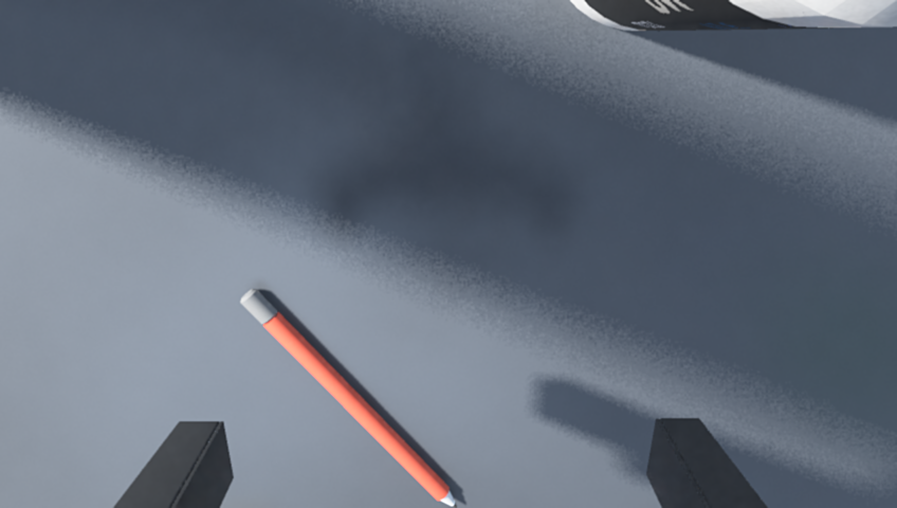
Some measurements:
Next target the point at (414,150): what gripper-frame move gets the fingertips there?
a) left 1 cm, then down 5 cm, then forward 8 cm
b) left 1 cm, then up 5 cm, then forward 8 cm
Answer:
b) left 1 cm, then up 5 cm, then forward 8 cm
Where is the pen at (345,395) left-right relative to the gripper fingers, and how far?
a) right 4 cm
b) left 4 cm
Answer:
b) left 4 cm
Where is the point at (129,392) left-right relative to the gripper fingers, and how far?
a) right 13 cm
b) left 13 cm
Answer:
b) left 13 cm
From the wrist cam's point of view, where is the point at (478,76) relative to the gripper's aim, horizontally and vertically?
a) right 1 cm, then up 8 cm
b) right 1 cm, then down 8 cm
Answer:
a) right 1 cm, then up 8 cm
